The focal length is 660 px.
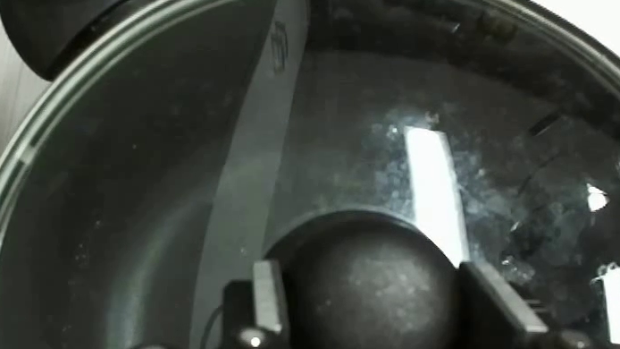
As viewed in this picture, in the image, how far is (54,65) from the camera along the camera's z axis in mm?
256

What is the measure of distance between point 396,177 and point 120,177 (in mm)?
100

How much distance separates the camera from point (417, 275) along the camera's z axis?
0.17 metres

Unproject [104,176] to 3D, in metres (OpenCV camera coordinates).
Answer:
(-0.075, 0.001, 0.234)

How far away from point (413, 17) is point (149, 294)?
139 millimetres

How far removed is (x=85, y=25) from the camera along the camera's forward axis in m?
0.25

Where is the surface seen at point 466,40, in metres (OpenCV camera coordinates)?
(0.056, -0.047, 0.247)

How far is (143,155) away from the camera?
23.9 centimetres

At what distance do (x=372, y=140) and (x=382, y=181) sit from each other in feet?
0.05

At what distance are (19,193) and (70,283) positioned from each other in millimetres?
36

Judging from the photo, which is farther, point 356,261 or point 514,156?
point 514,156

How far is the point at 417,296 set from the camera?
16.8 cm

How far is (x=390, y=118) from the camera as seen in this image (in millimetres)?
243

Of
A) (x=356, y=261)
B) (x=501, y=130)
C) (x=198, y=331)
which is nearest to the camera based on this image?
(x=356, y=261)

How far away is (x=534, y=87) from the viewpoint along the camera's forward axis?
24.6 cm

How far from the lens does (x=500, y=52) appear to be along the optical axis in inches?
9.69
